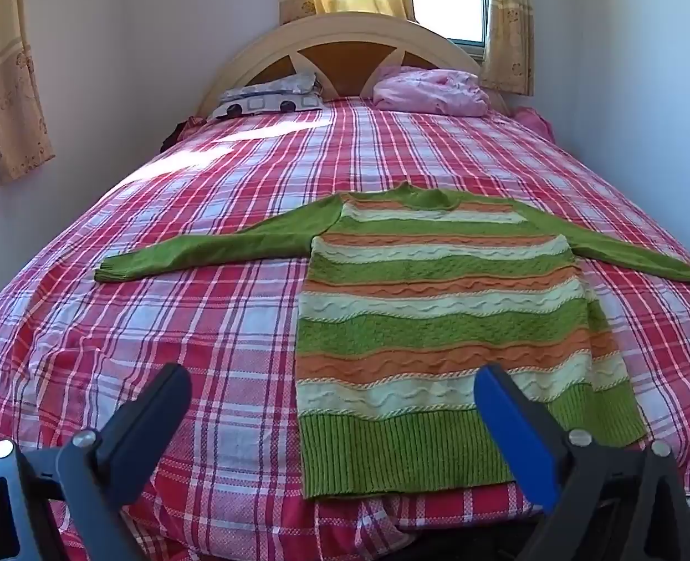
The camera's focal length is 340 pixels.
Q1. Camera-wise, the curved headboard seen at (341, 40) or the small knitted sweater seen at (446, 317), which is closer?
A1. The small knitted sweater

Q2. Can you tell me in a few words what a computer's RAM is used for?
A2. Temporary working memory

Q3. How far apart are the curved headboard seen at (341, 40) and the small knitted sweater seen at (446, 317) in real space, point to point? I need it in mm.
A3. 1817 millimeters

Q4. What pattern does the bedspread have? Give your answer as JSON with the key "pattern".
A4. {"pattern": "plaid"}

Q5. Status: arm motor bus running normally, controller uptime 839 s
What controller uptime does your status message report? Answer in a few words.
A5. 839 s

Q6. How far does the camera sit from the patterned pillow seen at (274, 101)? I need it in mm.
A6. 1488 millimeters

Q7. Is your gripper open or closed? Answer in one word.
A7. Open

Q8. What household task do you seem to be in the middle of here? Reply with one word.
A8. Folding

